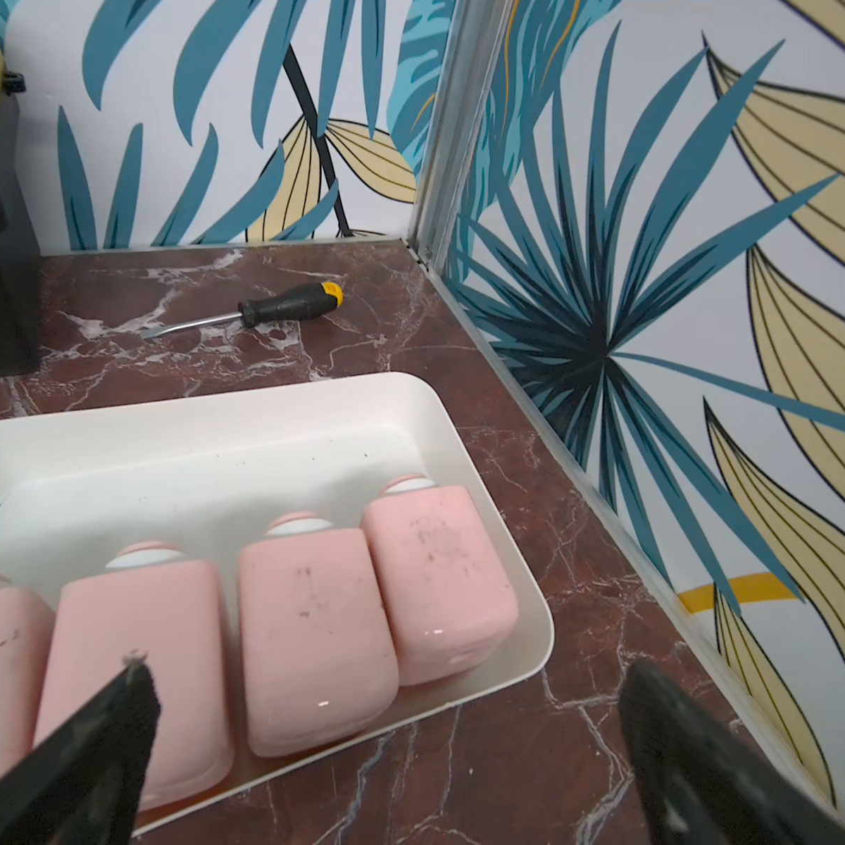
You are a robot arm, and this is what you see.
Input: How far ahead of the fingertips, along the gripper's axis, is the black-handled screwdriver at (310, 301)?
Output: 13.1 in
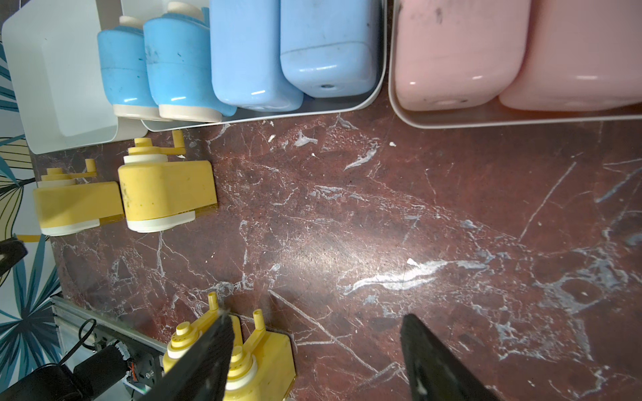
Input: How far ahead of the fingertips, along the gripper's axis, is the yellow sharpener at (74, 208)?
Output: 8.3 in
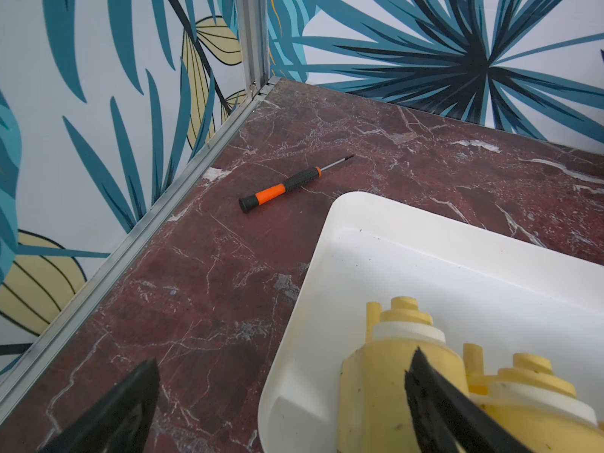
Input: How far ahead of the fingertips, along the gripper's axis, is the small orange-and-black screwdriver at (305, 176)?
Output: 8.0 in
